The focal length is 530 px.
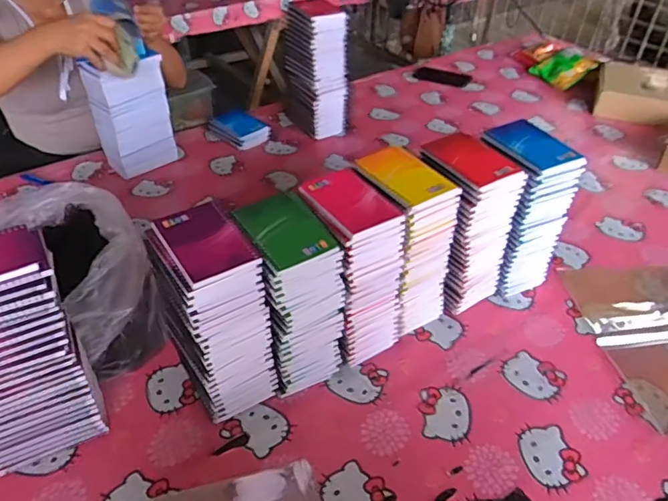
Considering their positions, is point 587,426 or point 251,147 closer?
point 587,426

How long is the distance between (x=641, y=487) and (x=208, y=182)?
0.95m

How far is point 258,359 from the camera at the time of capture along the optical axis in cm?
69.8

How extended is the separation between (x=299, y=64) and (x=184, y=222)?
0.74 meters

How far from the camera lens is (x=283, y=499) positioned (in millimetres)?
651

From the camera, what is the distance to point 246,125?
130.5cm

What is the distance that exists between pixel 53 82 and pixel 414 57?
1.72 m

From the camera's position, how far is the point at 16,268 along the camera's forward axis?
54.0cm

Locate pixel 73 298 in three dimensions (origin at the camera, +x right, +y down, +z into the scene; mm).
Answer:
(-342, 63, 695)

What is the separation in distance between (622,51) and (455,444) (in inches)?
63.85

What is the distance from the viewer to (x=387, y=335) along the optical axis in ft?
2.65

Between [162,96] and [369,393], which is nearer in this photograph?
[369,393]

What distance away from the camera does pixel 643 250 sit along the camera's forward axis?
105.2cm

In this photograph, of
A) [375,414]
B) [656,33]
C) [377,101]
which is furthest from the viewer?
[656,33]

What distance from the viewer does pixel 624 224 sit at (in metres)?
1.11

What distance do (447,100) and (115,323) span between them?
112.6cm

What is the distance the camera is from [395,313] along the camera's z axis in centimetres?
78.9

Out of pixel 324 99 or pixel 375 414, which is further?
pixel 324 99

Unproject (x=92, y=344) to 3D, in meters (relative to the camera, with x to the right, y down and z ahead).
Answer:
(-0.336, 0.131, 0.740)

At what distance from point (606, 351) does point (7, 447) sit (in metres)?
0.85

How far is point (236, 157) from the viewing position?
1.26 meters

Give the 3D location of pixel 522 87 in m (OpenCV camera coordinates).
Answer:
(0.556, -0.481, 1.569)

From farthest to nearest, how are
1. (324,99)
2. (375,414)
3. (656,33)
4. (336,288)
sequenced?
(656,33) > (324,99) > (375,414) > (336,288)
